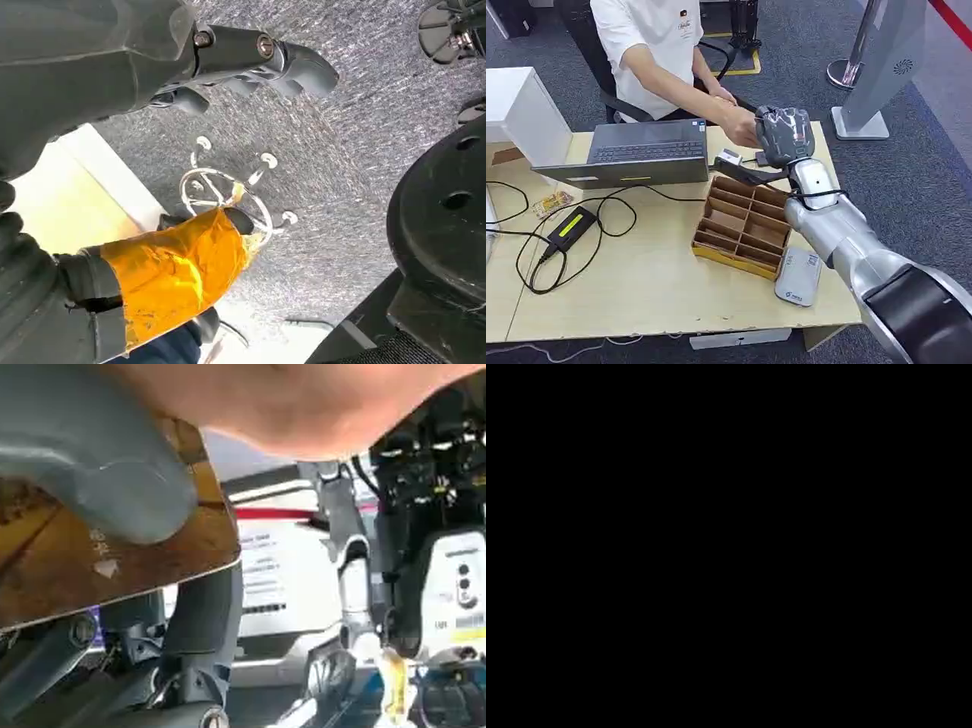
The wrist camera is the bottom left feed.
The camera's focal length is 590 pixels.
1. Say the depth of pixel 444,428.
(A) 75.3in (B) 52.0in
A
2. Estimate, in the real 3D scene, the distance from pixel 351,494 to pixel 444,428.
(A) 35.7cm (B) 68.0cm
A
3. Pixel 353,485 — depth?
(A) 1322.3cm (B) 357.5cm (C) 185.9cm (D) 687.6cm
C
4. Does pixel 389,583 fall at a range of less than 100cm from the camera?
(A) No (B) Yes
A
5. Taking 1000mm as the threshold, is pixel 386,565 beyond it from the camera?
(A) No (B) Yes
B
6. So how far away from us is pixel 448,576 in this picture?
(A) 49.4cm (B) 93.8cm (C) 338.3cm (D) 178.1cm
D
